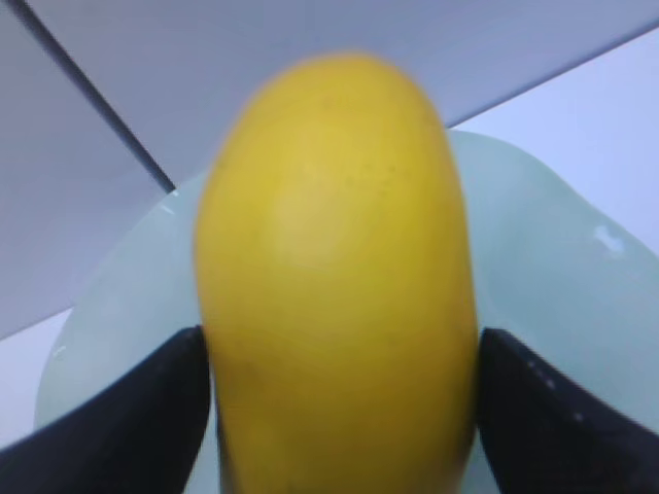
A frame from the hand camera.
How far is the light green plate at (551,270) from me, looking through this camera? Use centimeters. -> 17.7
